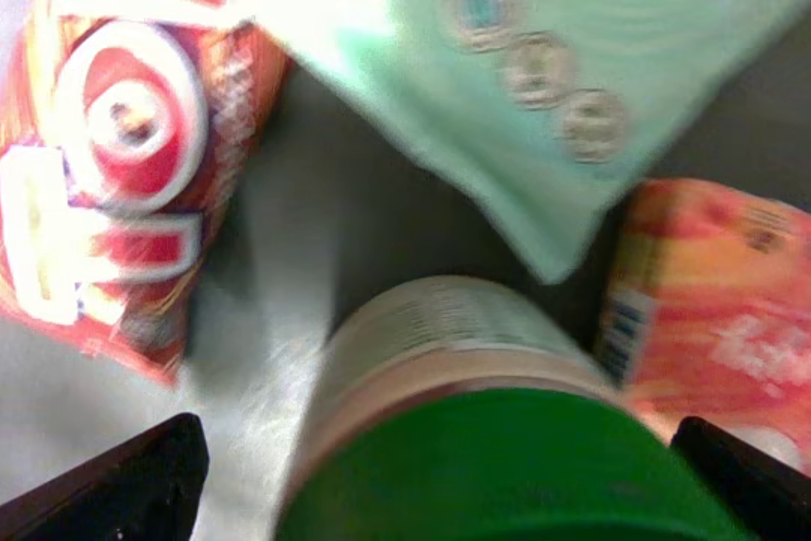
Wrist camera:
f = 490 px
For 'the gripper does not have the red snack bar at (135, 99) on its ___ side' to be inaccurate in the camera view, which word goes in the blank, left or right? left
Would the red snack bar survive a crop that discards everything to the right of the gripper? yes
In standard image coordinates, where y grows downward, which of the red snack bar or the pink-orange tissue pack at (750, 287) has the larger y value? the pink-orange tissue pack
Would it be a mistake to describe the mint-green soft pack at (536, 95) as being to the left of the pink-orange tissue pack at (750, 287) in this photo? no
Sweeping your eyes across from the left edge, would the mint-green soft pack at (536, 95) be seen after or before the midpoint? after
